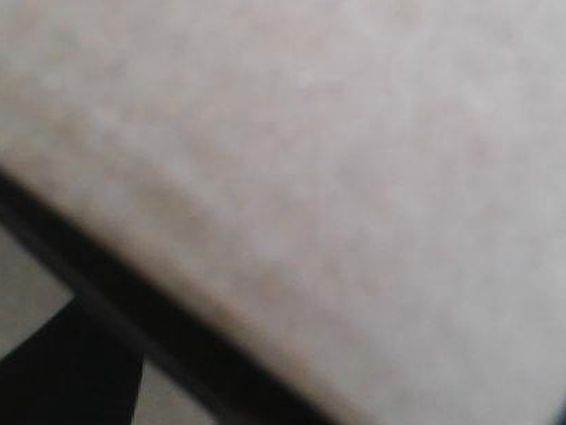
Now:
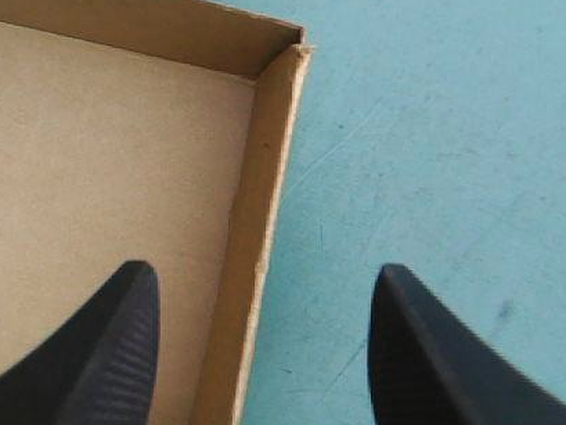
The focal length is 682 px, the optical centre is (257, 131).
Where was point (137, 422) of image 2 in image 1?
on the gripper
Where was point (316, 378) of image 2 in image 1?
out of view
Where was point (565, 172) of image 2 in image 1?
out of view
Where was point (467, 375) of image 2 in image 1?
on the gripper
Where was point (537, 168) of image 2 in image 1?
out of view
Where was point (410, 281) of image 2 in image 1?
on the gripper
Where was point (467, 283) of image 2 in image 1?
out of view
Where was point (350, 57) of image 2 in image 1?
out of view
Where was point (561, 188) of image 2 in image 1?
out of view
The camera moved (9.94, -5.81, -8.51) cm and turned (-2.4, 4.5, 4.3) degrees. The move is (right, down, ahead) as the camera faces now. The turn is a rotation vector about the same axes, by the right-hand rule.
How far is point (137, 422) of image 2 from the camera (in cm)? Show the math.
Same point in image 1: it moves with the camera, so can't triangulate
Estimated depth: about 10.7 cm
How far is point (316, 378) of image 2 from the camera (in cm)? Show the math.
Same point in image 1: out of view, so can't triangulate
Estimated depth: about 32.3 cm
